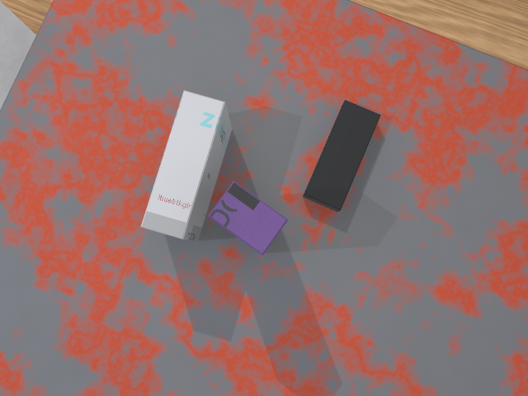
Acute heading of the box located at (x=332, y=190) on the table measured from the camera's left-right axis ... 66°
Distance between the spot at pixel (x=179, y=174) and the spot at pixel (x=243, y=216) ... 0.055 m
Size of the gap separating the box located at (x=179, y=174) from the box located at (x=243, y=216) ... 0.013 m
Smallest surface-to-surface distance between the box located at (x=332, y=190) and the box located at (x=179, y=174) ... 0.060 m
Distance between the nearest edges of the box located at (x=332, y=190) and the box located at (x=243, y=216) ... 0.026 m
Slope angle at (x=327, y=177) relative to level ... 0°
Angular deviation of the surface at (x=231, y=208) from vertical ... 90°
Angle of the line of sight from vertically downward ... 6°
